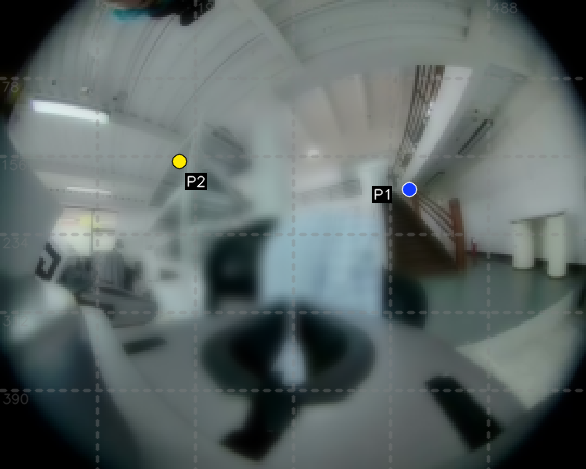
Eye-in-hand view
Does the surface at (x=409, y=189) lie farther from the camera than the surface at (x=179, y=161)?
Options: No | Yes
Yes
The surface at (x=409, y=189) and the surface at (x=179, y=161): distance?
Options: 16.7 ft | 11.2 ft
16.7 ft
